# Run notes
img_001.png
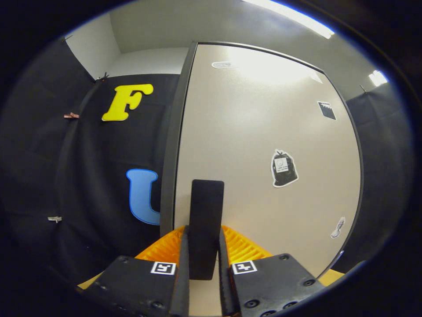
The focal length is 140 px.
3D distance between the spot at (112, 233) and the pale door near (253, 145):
0.718 m
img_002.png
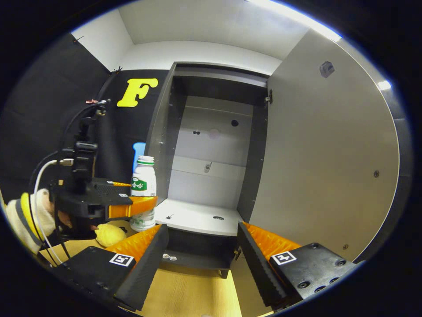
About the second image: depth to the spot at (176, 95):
0.501 m
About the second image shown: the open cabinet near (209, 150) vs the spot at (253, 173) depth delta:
0.137 m
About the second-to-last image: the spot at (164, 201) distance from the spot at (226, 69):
0.259 m
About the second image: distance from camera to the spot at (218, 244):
0.549 m
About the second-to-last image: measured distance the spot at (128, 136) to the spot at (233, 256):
0.693 m
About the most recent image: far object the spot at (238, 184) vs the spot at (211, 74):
the spot at (238, 184)
